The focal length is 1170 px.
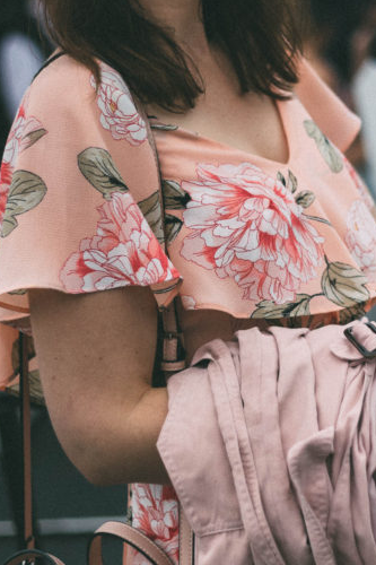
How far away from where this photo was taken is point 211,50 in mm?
1671

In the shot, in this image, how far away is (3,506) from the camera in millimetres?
3888

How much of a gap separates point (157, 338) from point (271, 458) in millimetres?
264

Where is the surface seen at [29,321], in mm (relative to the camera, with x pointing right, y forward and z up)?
(-199, 1481, -49)

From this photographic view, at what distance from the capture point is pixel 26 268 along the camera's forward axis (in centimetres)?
131

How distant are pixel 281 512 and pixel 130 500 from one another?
1.33ft

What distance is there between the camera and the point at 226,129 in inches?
60.7

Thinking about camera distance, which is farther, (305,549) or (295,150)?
(295,150)

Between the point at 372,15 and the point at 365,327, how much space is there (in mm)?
5048

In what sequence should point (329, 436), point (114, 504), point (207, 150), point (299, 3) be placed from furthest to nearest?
1. point (114, 504)
2. point (299, 3)
3. point (207, 150)
4. point (329, 436)

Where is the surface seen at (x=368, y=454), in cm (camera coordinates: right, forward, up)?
(19, 123, -18)

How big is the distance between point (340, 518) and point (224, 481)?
127mm

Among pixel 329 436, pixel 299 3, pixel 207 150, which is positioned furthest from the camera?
pixel 299 3

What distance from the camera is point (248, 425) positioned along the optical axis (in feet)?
4.08

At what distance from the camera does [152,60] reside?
147 cm

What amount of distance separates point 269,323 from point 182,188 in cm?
20

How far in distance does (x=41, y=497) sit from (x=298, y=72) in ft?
7.93

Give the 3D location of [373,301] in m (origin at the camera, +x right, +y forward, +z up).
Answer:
(0.25, 1.56, -0.02)

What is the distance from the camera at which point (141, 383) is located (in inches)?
53.0

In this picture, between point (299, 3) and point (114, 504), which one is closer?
point (299, 3)

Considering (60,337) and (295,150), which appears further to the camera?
(295,150)

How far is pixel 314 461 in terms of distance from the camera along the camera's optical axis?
121cm

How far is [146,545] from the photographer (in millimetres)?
1456
